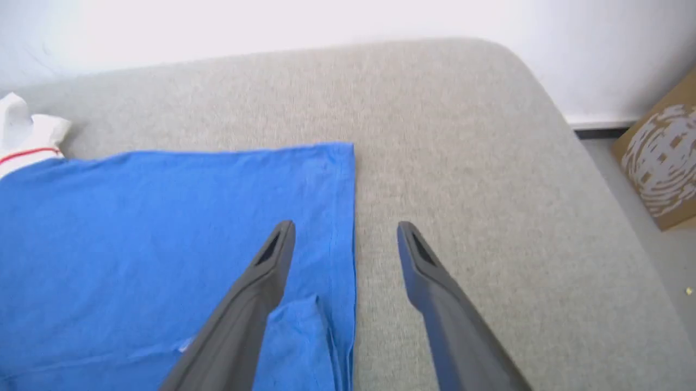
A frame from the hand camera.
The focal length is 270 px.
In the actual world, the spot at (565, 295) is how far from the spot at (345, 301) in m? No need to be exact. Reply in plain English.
Estimated: 0.16 m.
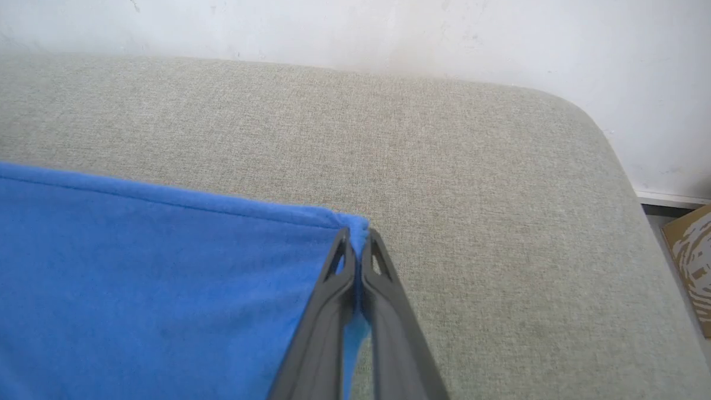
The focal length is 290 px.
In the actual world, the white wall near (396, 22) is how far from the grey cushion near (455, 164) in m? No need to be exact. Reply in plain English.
Estimated: 0.23 m.
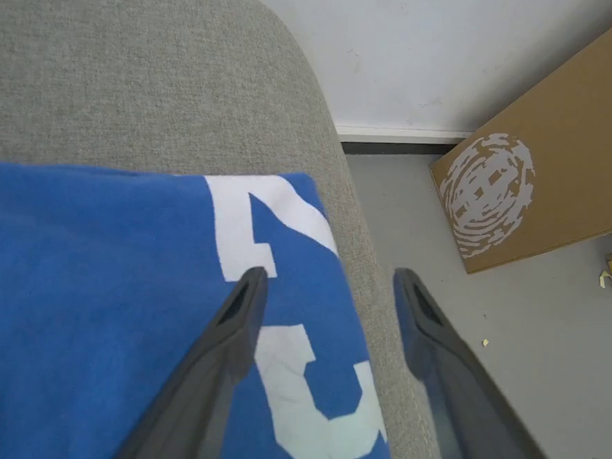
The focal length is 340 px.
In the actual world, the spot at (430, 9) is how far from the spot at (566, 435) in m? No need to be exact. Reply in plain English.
Estimated: 0.77 m.
